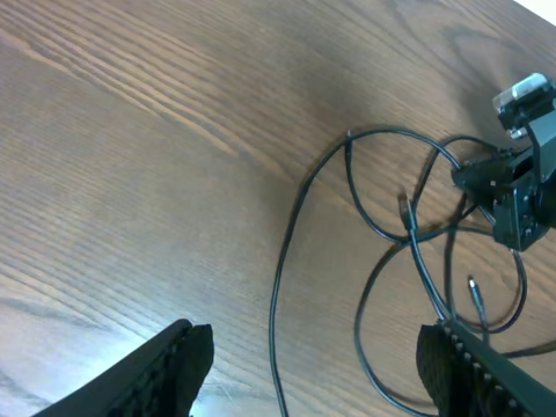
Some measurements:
Prompt: Not the pixel distance, the real one: how far is the surface at (490, 63) from the surface at (138, 390) in cm? Digits only.
Response: 49.7

Prompt: What distance is the surface at (328, 283) from the camera at in cm? Digits only.
Response: 35.1

Prompt: Which one is less deep in the scene, the surface at (188, 358) or the surface at (138, 390)?
Response: surface at (138, 390)

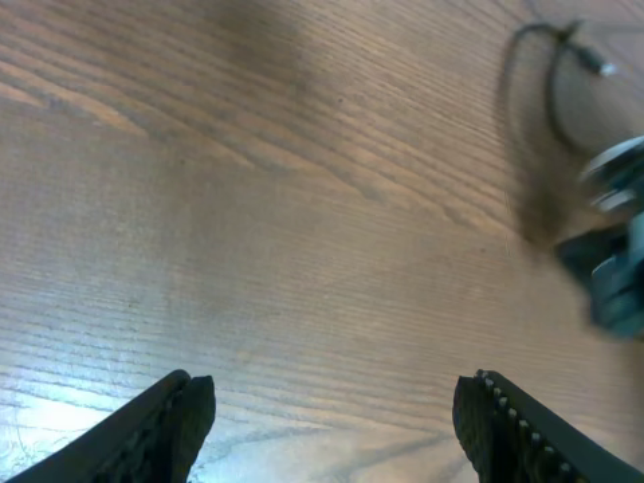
Prompt: Not the pixel distance, the real one: how far is the surface at (163, 179) from the surface at (89, 85) in cm? Digits only.
Response: 7.4

Prompt: What distance is the surface at (443, 372) from the camera at in cm? Digits only.
Response: 36.8

Prompt: Which one is less deep in the scene, the surface at (389, 98) or the surface at (62, 85)?
Response: surface at (62, 85)

